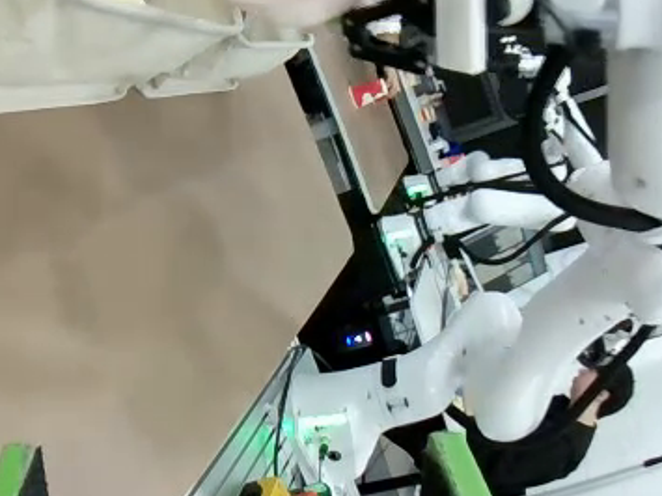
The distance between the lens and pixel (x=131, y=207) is 548mm.
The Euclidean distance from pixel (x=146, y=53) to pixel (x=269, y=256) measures 383mm.
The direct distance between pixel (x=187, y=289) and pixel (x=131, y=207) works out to 94mm.
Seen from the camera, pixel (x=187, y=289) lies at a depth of 596mm.
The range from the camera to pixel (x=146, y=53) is 464mm.
